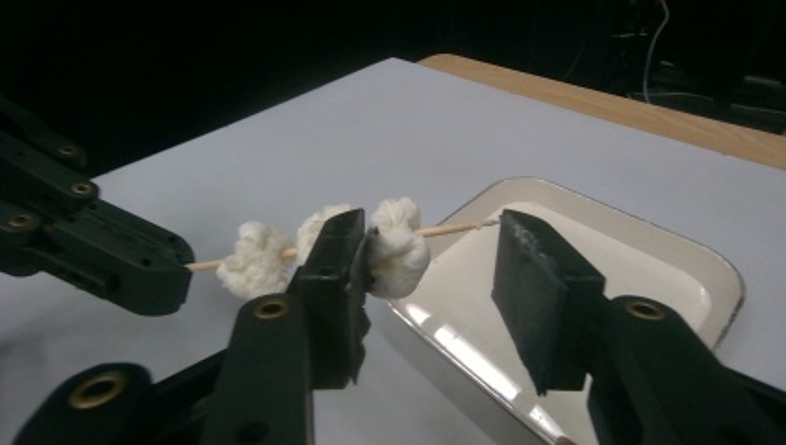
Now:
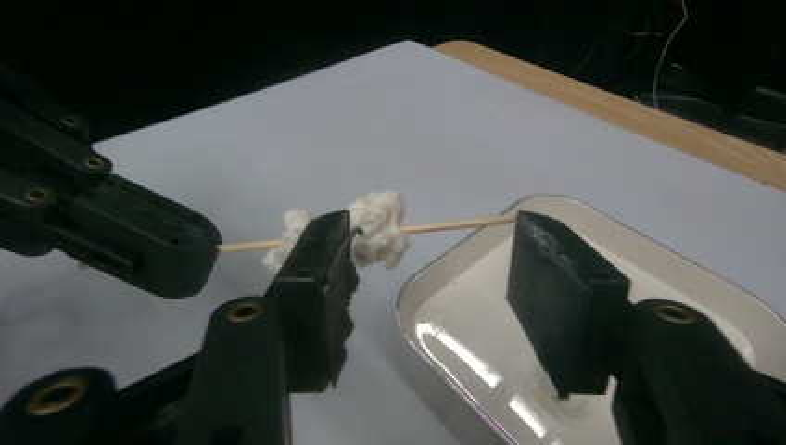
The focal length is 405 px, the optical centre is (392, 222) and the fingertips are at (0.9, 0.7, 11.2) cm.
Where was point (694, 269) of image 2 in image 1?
[667, 236]
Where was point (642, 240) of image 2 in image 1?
[611, 211]
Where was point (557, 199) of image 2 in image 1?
[527, 180]
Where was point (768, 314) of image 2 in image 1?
[727, 269]
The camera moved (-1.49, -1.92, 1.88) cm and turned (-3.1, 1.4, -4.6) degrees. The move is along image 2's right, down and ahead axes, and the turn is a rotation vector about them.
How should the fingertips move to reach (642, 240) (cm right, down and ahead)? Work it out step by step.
Match in image 1: (611, 211)
Lens distortion: small
Corrected for the turn = (611, 211) rotated by (3.1, -1.4, 4.6) degrees = (600, 206)
Shift in x = 600 − 642 = -42 px
Pixels from centre = 600 − 392 = 208 px
Depth = (focal length × move right − pixels from centre × move ahead) ÷ shift = (405 × (-1.49) − 208 × 1.88) ÷ (-42) = (-603.45 − 391.04) ÷ (-42) = -994.49 ÷ (-42) = 23.7 cm
Right of the camera ≈ 14.8 cm
Down from the camera ≈ 1.1 cm
Offset = (right, down, depth) − fingertips = (14.8, 1.1, 23.7) − (0.9, 0.7, 11.2) = (13.9, 0.4, 12.5) cm
Between the fingers? no
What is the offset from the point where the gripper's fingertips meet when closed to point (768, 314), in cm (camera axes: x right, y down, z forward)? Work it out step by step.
Match in image 1: (727, 269)
Lens distortion: small
Corrected for the turn = (727, 269) rotated by (3.1, -1.4, 4.6) degrees = (705, 272)
Shift in x = 705 − 768 = -63 px
Pixels from centre = 705 − 392 = 313 px
Depth = (focal length × move right − pixels from centre × move ahead) ÷ shift = (405 × (-1.49) − 313 × 1.88) ÷ (-63) = (-603.45 − 588.44) ÷ (-63) = -1191.89 ÷ (-63) = 18.9 cm
Right of the camera ≈ 17.7 cm
Down from the camera ≈ 4.3 cm
Offset = (right, down, depth) − fingertips = (17.7, 4.3, 18.9) − (0.9, 0.7, 11.2) = (16.8, 3.6, 7.7) cm
Between the fingers? no
